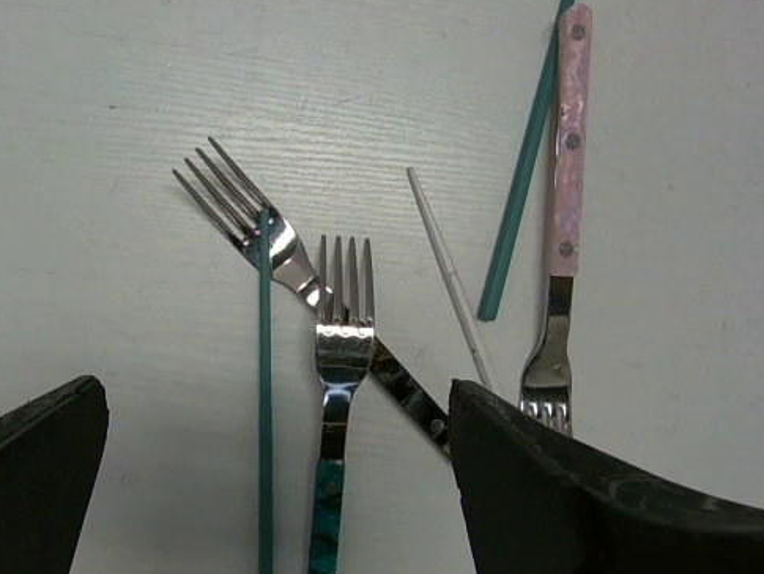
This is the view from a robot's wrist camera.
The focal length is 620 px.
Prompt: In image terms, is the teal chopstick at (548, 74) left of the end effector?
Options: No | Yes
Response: No

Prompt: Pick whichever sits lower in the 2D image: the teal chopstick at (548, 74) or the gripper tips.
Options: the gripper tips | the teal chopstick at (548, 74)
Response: the gripper tips

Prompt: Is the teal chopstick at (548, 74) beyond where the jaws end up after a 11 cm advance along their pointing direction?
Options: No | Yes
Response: Yes

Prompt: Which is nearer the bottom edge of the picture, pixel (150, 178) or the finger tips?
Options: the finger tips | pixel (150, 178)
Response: the finger tips

